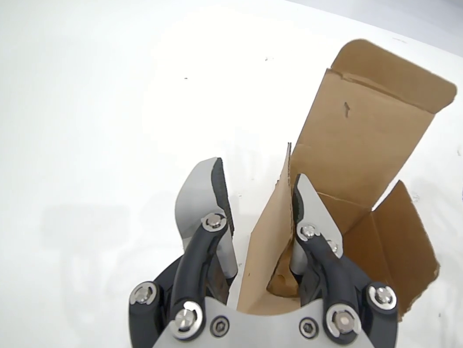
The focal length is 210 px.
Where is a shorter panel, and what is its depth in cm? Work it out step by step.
Pixel: (405, 247)
Edge pixels: (392, 190), (420, 294)
Size in pixels = sqrt((420 - 392)^2 + (294 - 190)^2) = 108 px
Physical size ≈ 6.6 cm
Distance from the camera = focal length * physical size / size in pixels = 210 * 6.6 / 108 = 12.8 cm
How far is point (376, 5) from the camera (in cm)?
162.7
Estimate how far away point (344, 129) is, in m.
0.137
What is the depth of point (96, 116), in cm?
20.9
